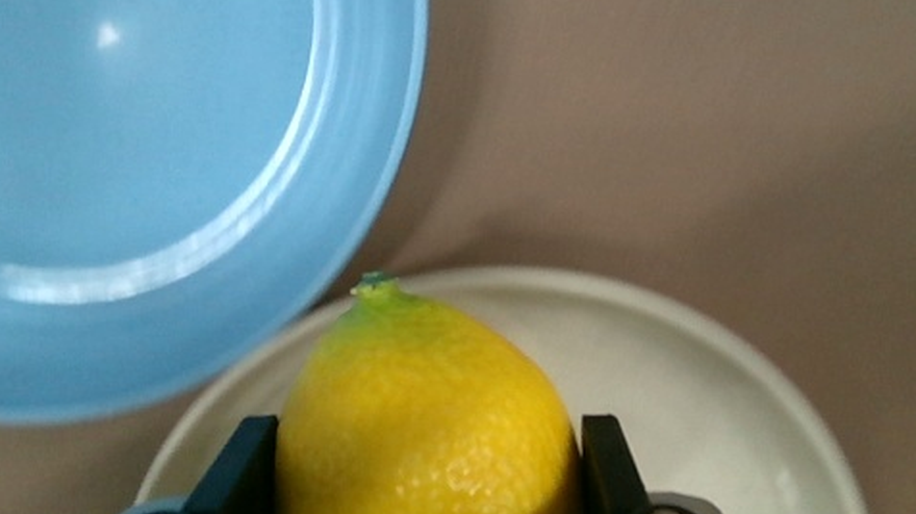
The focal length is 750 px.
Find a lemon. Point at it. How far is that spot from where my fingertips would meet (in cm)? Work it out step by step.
Where the fingertips would meet: at (431, 441), depth ≈ 16.4 cm
Lemon: at (430, 495), depth ≈ 12.4 cm
Forward = object depth − fingertip depth = 12.4 − 16.4 = -4.0 cm
Right of the fingertips ≈ 0.2 cm
Down from the fingertips ≈ -0.6 cm
Distance = √(forward² + right² + down²) = √((-4.0)² + 0.2² + (-0.6)²) = 4.0 cm
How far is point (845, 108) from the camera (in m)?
0.19
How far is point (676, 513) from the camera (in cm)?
11.2
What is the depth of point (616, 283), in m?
0.19
